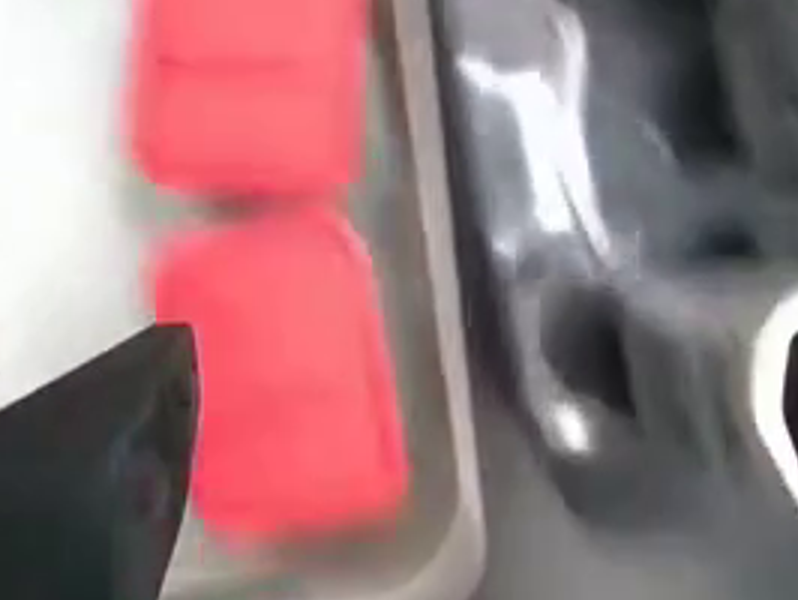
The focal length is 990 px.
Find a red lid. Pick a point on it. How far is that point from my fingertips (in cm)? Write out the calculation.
Where the fingertips would meet: pixel (501, 371), depth ≈ 10.9 cm
Red lid: pixel (265, 283), depth ≈ 21.4 cm
Ahead = object depth − fingertip depth = 21.4 − 10.9 = 10.5 cm
Right of the fingertips ≈ -4.1 cm
Down from the fingertips ≈ -0.1 cm
Straight-line distance = √(ahead² + right² + down²) = √(10.5² + (-4.1)² + (-0.1)²) = 11.3 cm
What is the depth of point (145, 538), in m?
0.090
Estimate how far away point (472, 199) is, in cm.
30.5
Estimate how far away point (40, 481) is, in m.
0.070
